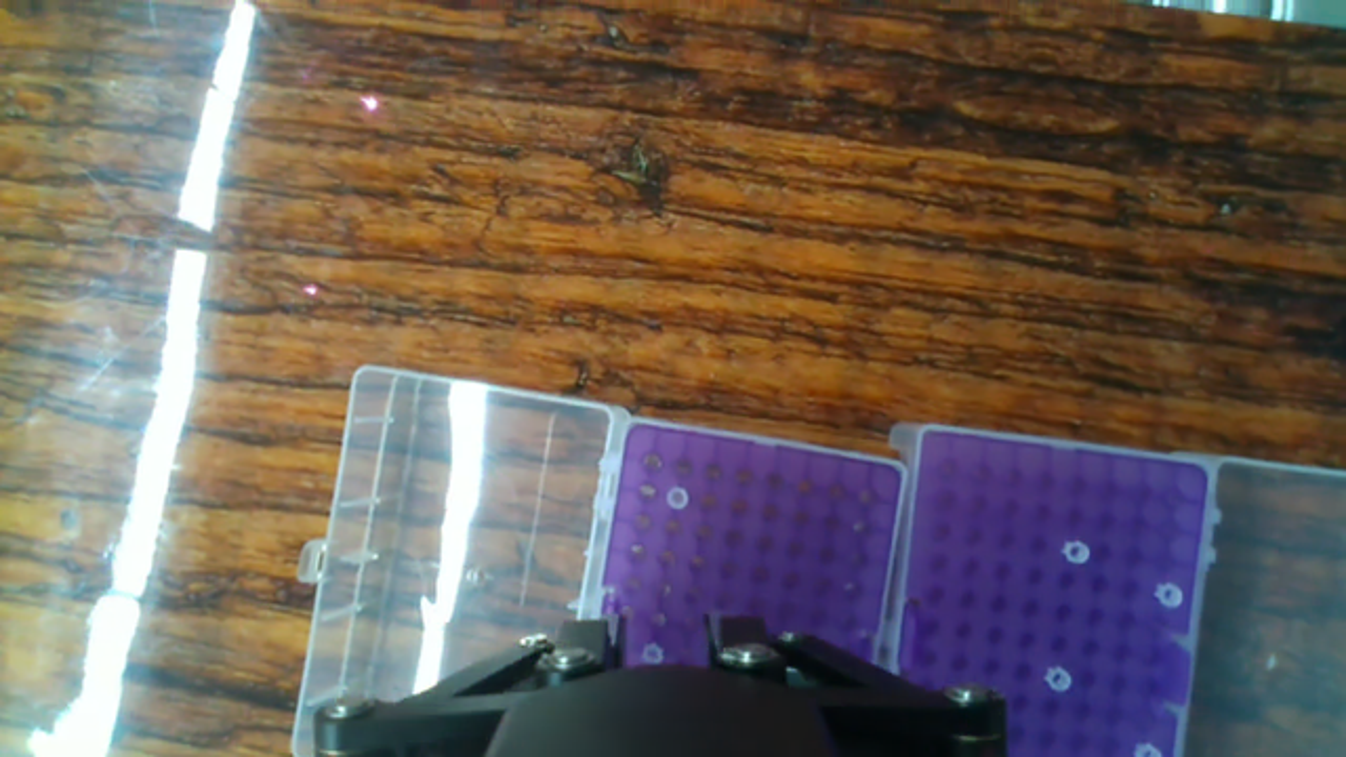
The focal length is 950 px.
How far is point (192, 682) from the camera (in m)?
0.319
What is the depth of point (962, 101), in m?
0.314
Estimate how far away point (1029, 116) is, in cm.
31.3
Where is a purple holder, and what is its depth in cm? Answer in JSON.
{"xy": [753, 522], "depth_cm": 27.1}
